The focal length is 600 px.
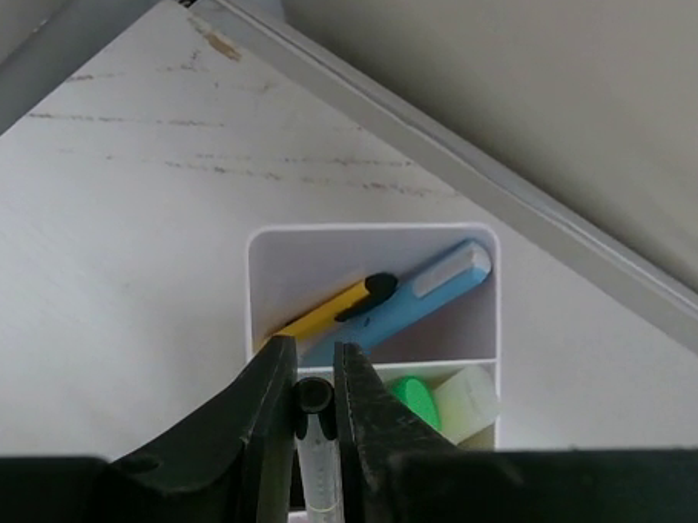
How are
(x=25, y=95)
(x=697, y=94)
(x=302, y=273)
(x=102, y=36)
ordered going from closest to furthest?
(x=302, y=273)
(x=697, y=94)
(x=25, y=95)
(x=102, y=36)

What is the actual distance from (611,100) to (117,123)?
0.30 meters

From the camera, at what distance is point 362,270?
0.26 metres

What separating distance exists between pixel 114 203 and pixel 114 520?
0.35 metres

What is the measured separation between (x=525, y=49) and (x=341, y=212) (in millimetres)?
144

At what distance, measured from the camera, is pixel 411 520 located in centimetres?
3.2

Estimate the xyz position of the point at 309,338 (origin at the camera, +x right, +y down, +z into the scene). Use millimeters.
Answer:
(-20, 39, 301)

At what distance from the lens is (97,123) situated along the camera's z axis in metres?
0.38

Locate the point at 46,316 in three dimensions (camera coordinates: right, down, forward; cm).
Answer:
(-16.8, 3.1, 32.9)

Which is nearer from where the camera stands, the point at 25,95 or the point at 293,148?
the point at 293,148

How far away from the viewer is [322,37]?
1.631ft

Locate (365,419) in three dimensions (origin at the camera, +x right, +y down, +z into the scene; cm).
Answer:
(0.3, 2.4, 9.1)

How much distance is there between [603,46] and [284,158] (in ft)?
0.63

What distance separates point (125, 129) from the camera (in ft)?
1.25

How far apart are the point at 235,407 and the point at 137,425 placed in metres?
0.24

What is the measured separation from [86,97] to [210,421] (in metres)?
0.35

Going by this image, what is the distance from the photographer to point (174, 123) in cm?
38.7

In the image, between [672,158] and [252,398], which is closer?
[252,398]

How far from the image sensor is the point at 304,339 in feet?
0.99

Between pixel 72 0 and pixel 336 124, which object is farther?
pixel 72 0

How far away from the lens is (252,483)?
7.5 centimetres

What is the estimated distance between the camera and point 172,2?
1.392ft

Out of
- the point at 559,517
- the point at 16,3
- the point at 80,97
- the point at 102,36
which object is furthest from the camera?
the point at 102,36
